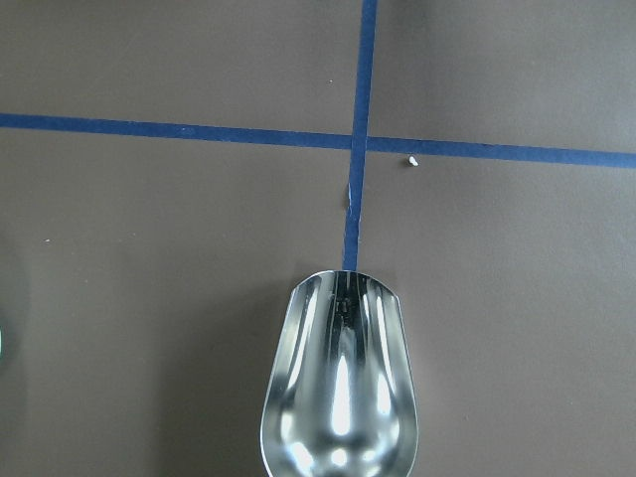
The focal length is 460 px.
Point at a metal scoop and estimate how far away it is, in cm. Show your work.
Pixel: (341, 419)
Opposite edges: (271, 374), (409, 374)
Span in pixels = 409 − 271 = 138 px
Real span ≈ 9.1 cm
Distance = focal length × real span / span in pixels = 460 × 9.1 / 138 = 30.3 cm
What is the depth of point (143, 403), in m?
0.324
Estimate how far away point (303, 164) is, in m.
0.319
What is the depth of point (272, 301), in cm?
32.0
